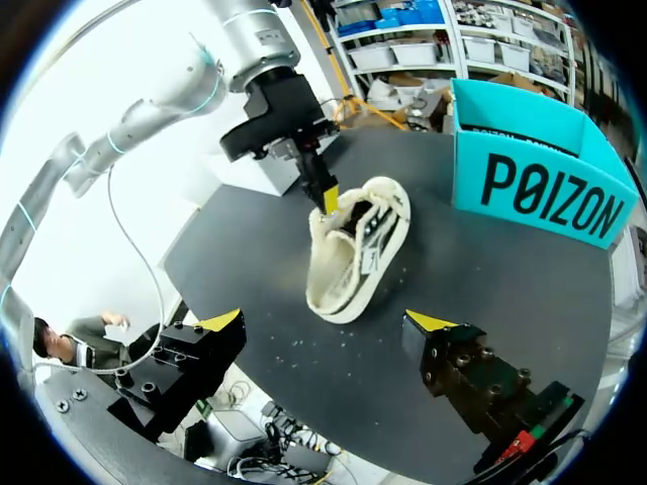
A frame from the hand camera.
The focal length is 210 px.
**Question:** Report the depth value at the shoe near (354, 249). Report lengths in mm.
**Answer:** Its depth is about 281 mm.

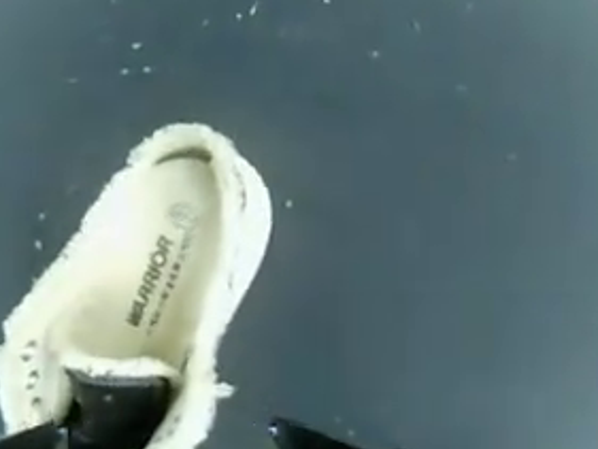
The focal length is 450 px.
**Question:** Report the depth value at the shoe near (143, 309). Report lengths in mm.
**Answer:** Its depth is about 218 mm.

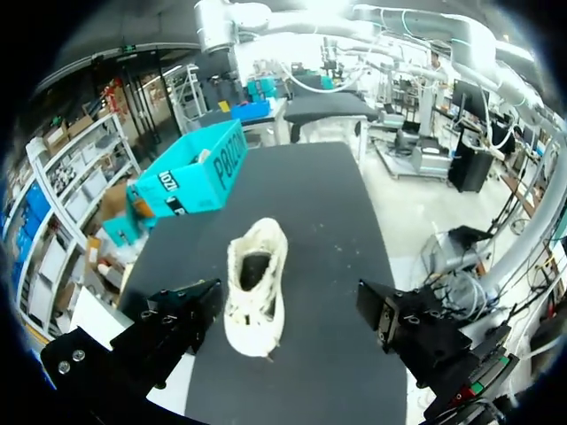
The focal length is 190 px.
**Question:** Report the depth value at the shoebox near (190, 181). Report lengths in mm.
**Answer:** Its depth is about 450 mm.

